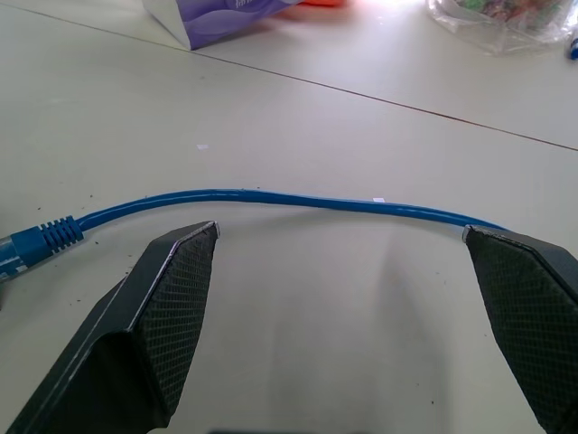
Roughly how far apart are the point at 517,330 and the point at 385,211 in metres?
0.076

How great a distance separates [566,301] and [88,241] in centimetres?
13.7

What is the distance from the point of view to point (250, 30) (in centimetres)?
26.2

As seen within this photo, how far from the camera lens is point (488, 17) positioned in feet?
0.999

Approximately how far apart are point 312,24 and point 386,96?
0.364 ft

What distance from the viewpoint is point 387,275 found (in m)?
0.128

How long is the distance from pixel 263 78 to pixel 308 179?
0.096 metres

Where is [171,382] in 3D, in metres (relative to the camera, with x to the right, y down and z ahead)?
(-0.021, 0.031, 0.066)

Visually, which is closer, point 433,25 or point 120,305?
point 120,305

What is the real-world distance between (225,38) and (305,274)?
197 millimetres

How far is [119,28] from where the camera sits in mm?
244

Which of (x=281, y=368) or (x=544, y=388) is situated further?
(x=281, y=368)

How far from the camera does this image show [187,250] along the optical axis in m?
0.079

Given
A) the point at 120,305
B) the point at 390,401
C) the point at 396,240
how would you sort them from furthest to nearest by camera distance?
the point at 396,240 > the point at 390,401 > the point at 120,305

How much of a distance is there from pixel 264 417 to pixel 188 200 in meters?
0.079

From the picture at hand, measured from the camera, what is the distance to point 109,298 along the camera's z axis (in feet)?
0.205

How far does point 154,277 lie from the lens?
66mm

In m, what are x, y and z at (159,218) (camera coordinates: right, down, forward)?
(-0.047, 0.001, 0.135)

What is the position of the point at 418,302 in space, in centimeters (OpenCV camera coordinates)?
(4.6, 2.9, 12.2)

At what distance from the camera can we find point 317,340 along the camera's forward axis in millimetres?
112

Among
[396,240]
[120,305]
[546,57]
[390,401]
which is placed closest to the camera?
[120,305]

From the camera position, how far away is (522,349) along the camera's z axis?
73mm
